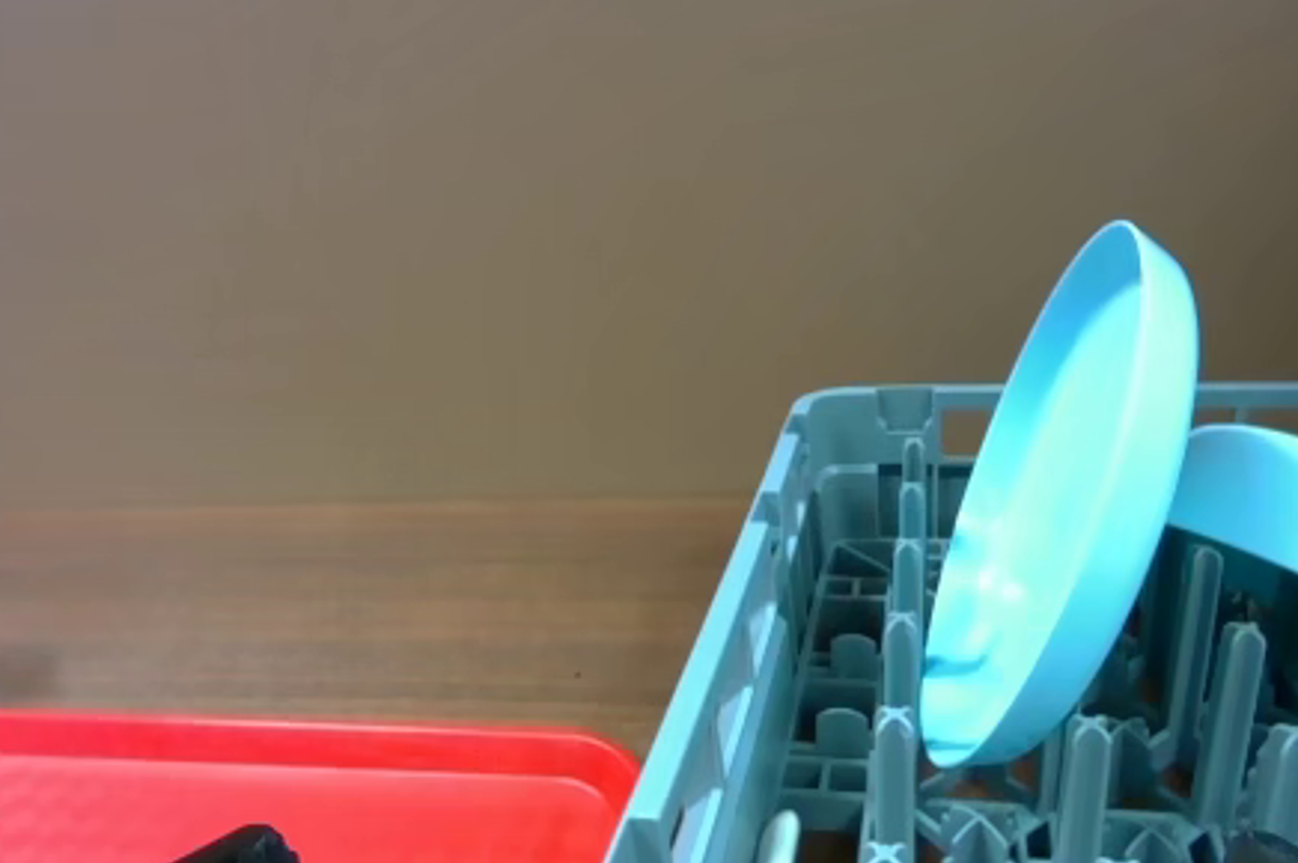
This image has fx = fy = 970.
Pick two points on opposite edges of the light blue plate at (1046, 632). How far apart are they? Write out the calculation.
Actual span ≈ 15.4 cm
Edge pixels: (979, 764), (1153, 241)
Span in the image = sqrt((1153 - 979)^2 + (764 - 241)^2) = 551 px
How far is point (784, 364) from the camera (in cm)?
60.2
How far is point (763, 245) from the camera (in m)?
0.573
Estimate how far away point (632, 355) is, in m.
0.612
